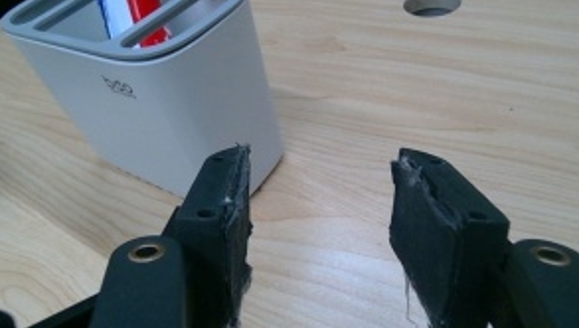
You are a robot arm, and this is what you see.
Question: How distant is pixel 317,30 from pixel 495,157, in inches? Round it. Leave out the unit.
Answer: 8

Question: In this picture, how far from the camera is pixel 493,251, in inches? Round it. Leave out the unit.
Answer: 3

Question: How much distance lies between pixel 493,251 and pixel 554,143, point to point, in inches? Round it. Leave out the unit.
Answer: 9

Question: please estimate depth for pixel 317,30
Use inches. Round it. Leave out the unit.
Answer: 16

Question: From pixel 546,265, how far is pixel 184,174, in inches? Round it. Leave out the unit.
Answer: 8

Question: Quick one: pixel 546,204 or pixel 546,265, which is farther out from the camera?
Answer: pixel 546,204

